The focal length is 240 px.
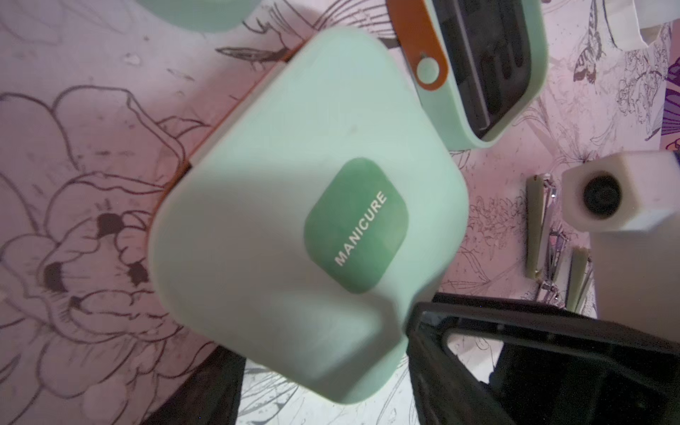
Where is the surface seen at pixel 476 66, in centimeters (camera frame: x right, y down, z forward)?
(7.9, -7.1, 12.6)

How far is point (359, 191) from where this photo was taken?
8.3cm

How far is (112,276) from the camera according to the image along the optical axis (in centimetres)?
7.4

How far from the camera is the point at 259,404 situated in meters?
0.100

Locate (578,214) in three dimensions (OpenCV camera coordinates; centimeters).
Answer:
(13.1, 0.3, 12.5)

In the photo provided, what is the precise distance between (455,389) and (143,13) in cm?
13.6

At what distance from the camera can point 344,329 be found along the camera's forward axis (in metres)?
0.090

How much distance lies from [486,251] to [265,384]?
0.534 feet

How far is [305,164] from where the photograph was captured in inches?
2.93

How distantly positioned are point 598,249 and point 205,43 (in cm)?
19.7

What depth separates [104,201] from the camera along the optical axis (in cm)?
7.1

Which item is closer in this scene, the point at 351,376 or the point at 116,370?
the point at 116,370

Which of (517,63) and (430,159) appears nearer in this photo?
(430,159)

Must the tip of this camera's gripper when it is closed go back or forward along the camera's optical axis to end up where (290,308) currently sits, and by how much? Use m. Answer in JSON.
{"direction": "back", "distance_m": 0.017}

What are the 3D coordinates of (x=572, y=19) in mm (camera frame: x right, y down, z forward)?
(217, -157, 211)

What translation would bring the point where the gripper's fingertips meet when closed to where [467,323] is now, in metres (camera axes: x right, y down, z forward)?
(0.057, -0.007, 0.001)

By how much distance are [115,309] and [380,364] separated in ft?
0.327

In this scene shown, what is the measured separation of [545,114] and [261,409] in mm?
279

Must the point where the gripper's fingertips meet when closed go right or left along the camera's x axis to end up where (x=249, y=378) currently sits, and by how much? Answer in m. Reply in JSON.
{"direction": "left", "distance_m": 0.032}

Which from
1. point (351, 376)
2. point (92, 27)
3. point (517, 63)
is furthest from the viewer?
point (517, 63)

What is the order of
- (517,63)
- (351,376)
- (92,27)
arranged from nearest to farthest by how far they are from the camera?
(92,27), (351,376), (517,63)

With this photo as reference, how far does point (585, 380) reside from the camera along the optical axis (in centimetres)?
8.5

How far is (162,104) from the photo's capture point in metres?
0.076

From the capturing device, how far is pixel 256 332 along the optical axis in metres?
0.073

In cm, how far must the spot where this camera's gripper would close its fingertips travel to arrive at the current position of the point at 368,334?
1.6

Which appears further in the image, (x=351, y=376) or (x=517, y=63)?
(x=517, y=63)
